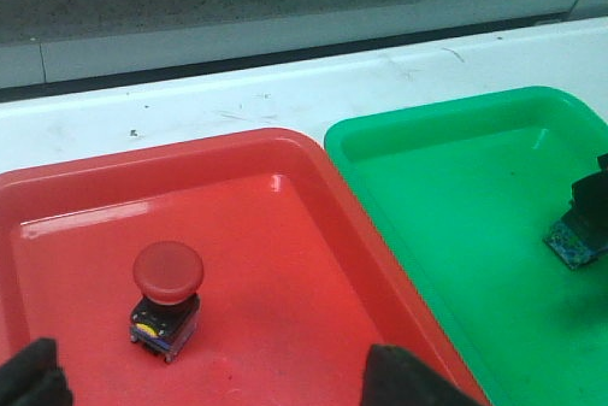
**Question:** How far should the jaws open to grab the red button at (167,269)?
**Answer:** Somewhere near 3.6 cm.

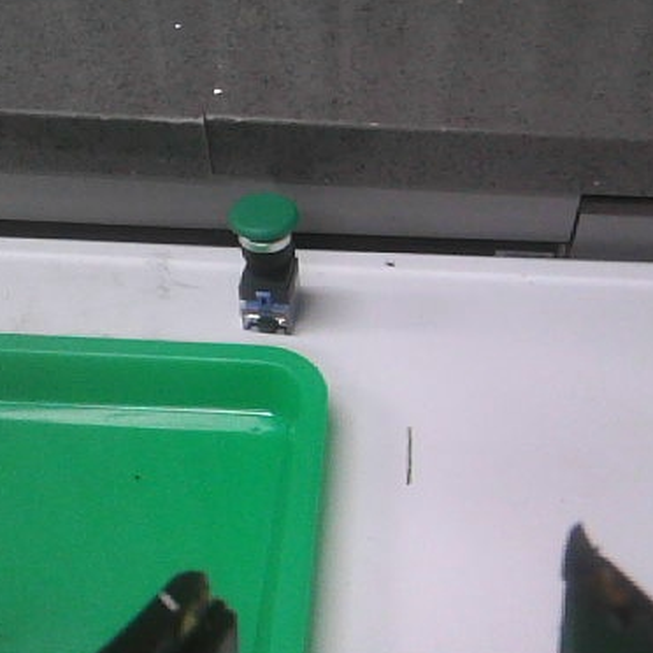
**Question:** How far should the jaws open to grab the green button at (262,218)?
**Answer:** Somewhere near 3.7 cm.

